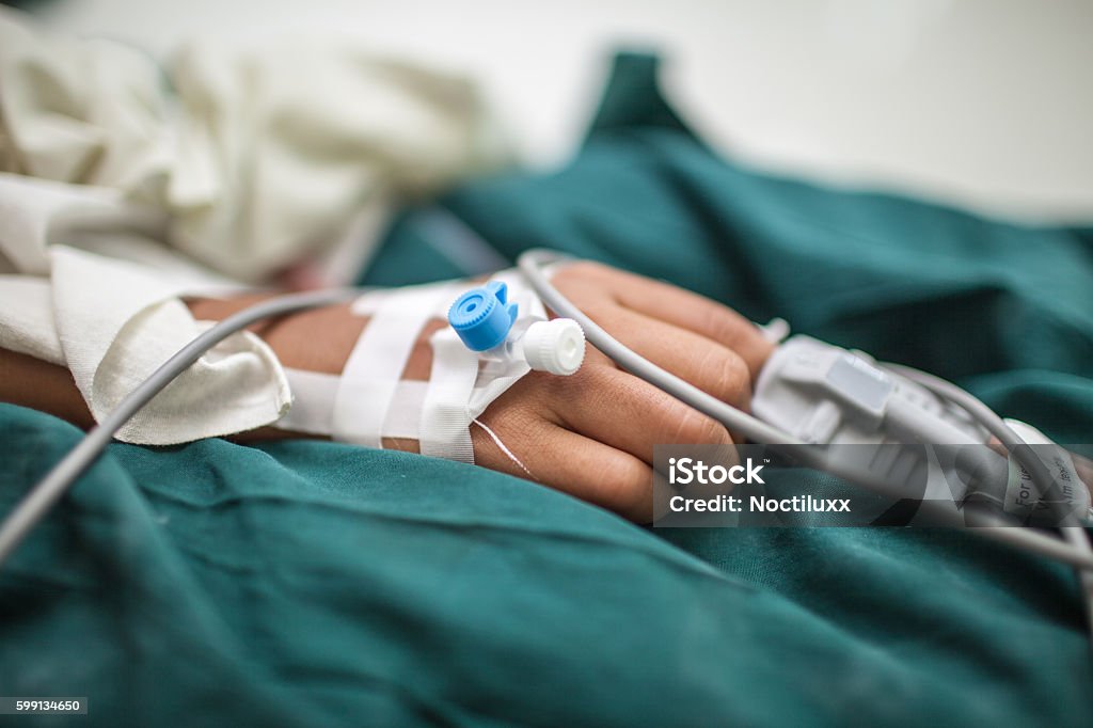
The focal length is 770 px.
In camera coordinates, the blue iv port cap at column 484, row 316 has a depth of 7.2 inches.
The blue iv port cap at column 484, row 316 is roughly 0.6 inches across.
